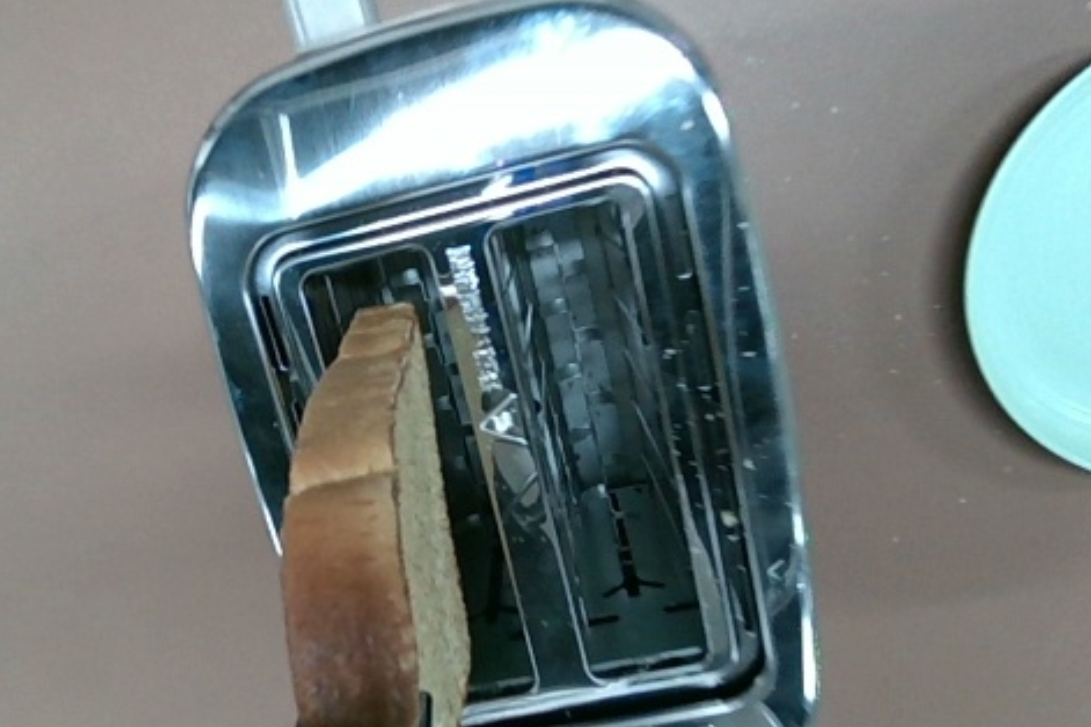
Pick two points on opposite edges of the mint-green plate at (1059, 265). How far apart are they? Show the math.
True span ≈ 15.4 cm
Edges: (1060, 93), (1060, 454)
Span in pixels = 454 - 93 = 361 px
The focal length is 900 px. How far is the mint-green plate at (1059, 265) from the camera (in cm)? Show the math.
Distance = focal length · true span / span in pixels = 900 · 15.4 / 361 = 38.4 cm
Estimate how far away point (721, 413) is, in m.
0.24
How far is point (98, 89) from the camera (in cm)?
41.2
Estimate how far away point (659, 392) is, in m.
0.24
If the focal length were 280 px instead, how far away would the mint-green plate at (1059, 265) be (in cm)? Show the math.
Distance = focal length · true span / span in pixels = 280 · 15.4 / 361 = 11.9 cm
